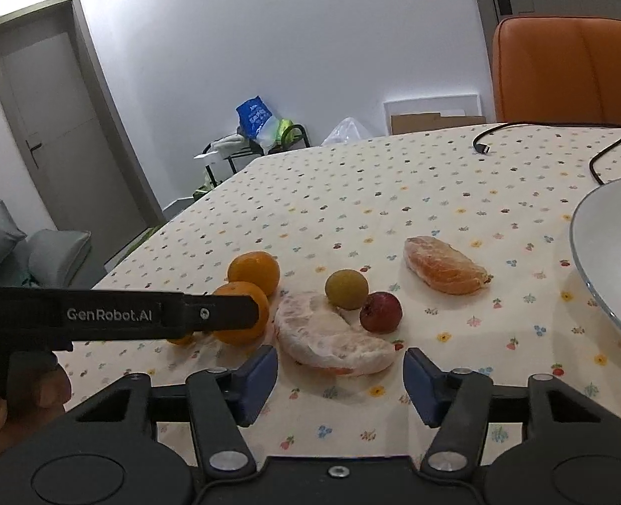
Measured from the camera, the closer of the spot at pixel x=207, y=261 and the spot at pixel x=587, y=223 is the spot at pixel x=587, y=223.
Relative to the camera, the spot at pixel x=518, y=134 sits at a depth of 38.6 cm.
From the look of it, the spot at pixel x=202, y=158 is 200.2 cm from the camera.
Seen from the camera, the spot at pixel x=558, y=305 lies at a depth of 17.1 cm.
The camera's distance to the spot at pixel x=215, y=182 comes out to 217.4 cm.
